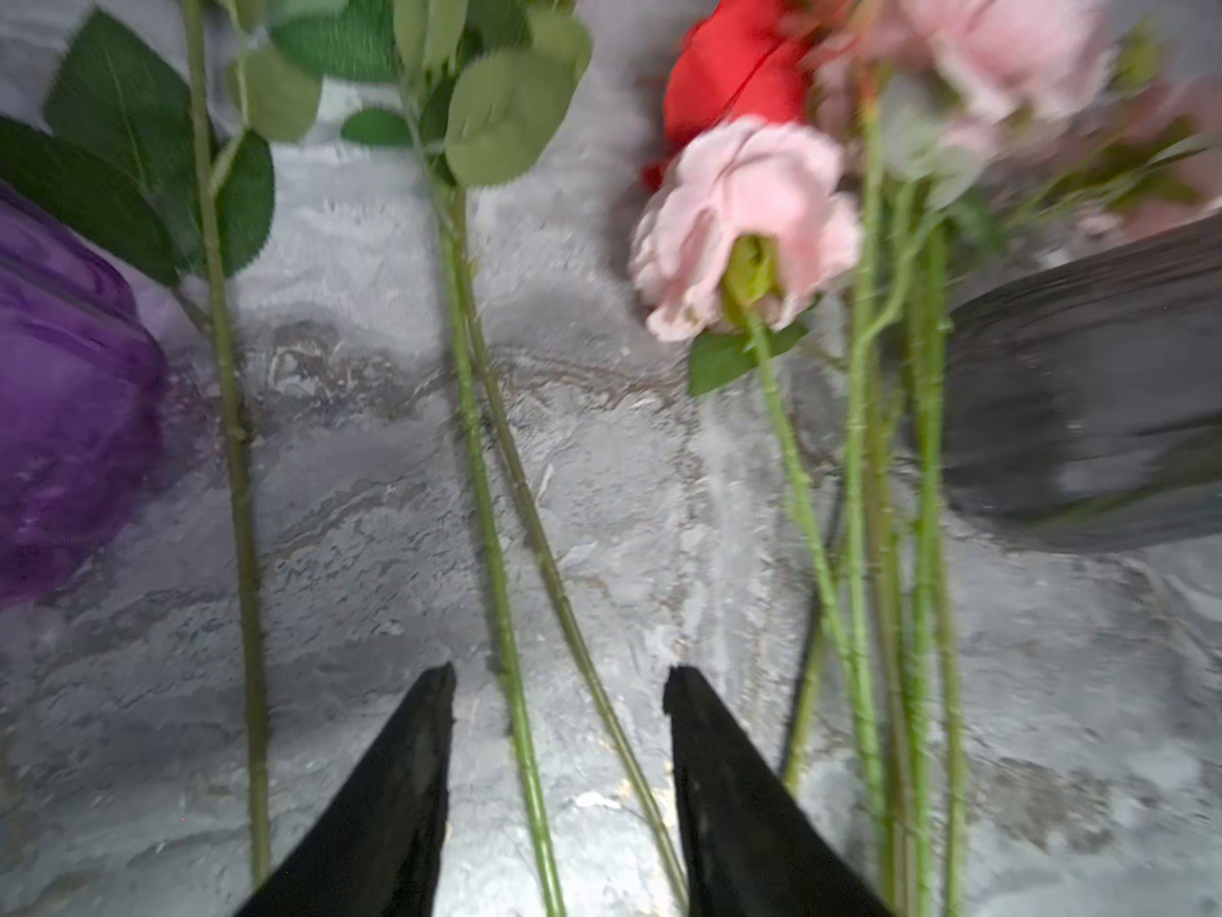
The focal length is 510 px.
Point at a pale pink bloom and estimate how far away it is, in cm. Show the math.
Location: (752, 179)
Edges: (632, 254), (850, 201)
Size in pixels = sqrt((850 - 632)^2 + (254 - 201)^2) = 224 px
Physical size: about 7.1 cm
Depth = focal length * physical size / size in pixels = 510 * 7.1 / 224 = 16.2 cm
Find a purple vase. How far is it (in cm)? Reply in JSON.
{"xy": [4, 361], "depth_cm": 9.8}
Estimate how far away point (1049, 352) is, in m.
0.174
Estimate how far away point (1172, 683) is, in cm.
22.2
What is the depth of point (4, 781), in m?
0.128
